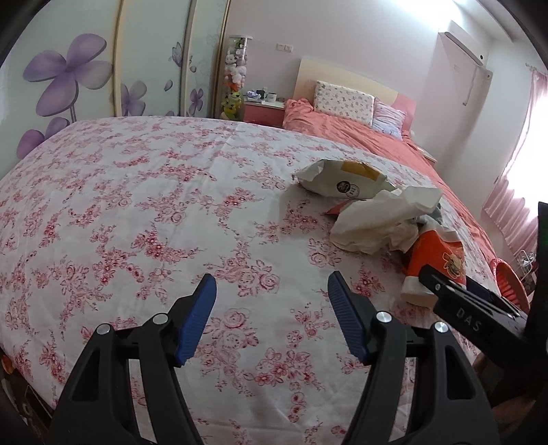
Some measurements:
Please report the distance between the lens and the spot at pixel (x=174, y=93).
approx. 124.4 centimetres

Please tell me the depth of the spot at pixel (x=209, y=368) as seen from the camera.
approx. 11.3 centimetres

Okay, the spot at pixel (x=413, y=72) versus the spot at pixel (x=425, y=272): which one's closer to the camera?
the spot at pixel (x=425, y=272)

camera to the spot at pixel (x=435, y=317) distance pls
approx. 16.5 centimetres

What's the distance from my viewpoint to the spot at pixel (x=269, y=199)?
approx. 25.8 centimetres

